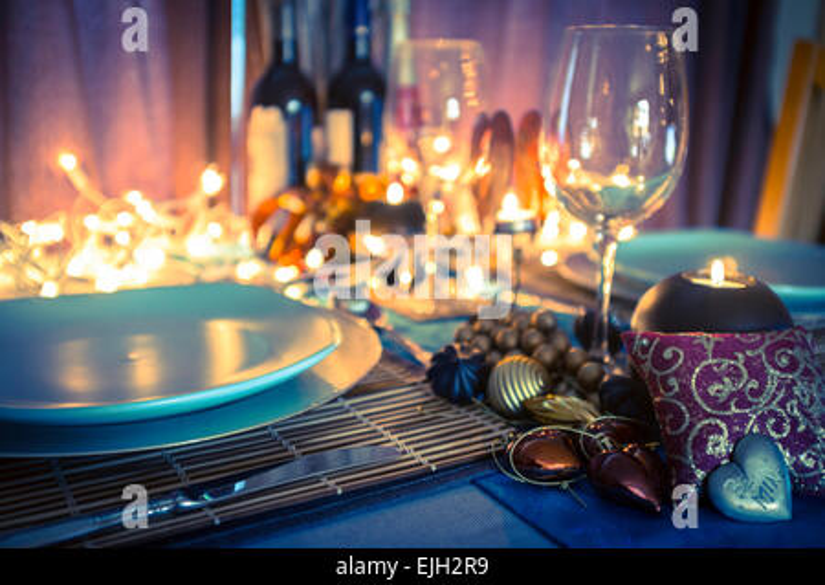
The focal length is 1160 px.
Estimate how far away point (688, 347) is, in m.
0.557
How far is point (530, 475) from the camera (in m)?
0.549
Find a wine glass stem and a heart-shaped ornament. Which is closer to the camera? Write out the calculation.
Wine glass stem: pixel (604, 294), depth: about 69.2 cm
Heart-shaped ornament: pixel (752, 483), depth: about 52.7 cm
Compare the depths: 52.7 < 69.2
Closer to the camera: heart-shaped ornament
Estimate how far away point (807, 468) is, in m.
0.539
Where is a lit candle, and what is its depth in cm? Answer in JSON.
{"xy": [710, 303], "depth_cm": 61.2}
